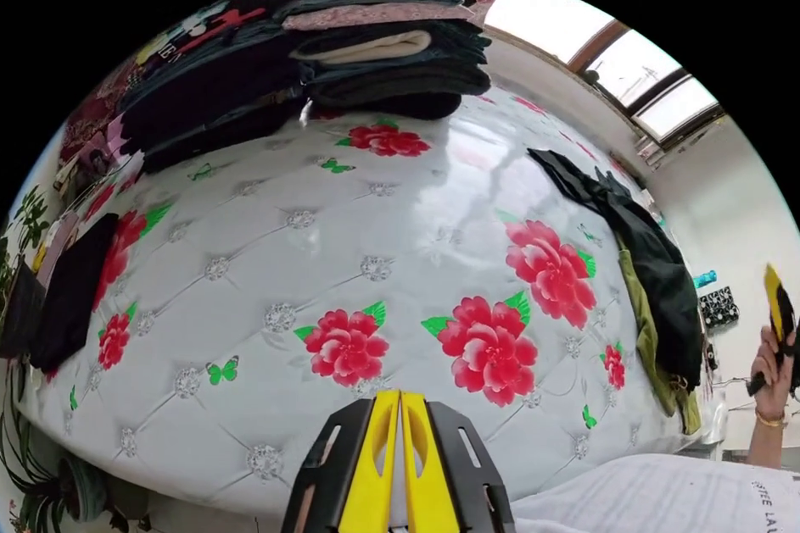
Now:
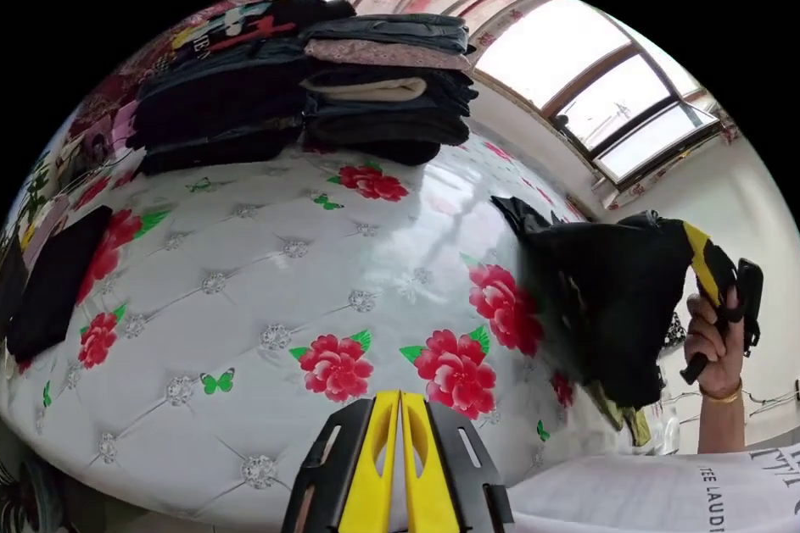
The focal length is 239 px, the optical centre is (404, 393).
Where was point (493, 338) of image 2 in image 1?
[534, 306]
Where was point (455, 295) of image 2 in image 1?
[489, 255]
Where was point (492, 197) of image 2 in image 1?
[529, 150]
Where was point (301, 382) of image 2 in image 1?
[307, 365]
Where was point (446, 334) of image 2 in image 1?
[478, 302]
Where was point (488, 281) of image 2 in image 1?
[528, 239]
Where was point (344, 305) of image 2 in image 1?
[355, 275]
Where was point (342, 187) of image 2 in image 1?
[353, 149]
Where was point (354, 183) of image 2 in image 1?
[366, 143]
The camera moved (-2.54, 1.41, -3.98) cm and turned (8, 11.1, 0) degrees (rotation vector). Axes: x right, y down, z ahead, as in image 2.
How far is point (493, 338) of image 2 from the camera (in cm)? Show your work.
Same point in image 1: (534, 306)
Lens distortion: too large to triangulate
Estimated depth ~ 37.0 cm
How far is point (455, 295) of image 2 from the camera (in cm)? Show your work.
Same point in image 1: (489, 255)
Lens distortion: too large to triangulate
Estimated depth ~ 36.0 cm
